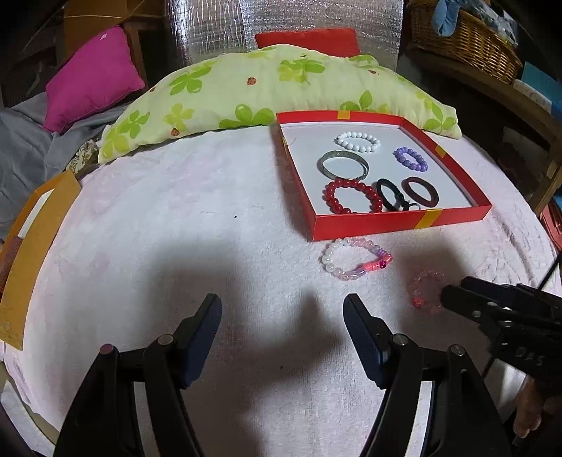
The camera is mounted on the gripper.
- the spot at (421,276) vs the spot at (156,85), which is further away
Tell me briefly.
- The spot at (156,85) is further.
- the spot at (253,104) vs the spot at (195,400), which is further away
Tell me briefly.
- The spot at (253,104) is further.
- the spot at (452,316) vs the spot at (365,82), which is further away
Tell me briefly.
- The spot at (365,82) is further.
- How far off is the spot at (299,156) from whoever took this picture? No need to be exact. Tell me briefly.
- Somewhere near 271mm.
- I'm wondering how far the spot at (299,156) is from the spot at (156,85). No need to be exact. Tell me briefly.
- About 439mm apart.
